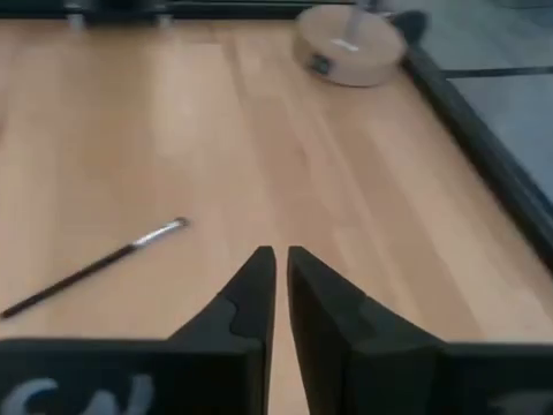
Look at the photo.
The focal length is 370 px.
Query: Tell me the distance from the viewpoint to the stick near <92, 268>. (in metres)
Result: 0.274 m
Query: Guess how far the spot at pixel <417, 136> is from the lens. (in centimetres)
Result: 44.6 cm
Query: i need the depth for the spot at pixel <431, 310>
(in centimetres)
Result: 30.5 cm
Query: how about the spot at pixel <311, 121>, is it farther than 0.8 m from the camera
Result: no
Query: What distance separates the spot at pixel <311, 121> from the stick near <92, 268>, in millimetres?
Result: 277 mm
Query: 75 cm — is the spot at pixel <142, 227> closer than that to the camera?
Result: yes
